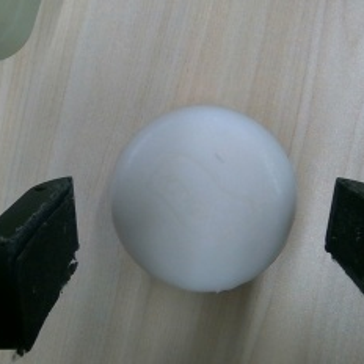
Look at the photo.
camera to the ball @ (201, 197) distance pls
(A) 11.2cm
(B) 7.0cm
(A)

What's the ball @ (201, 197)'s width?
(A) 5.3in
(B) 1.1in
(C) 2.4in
(C)

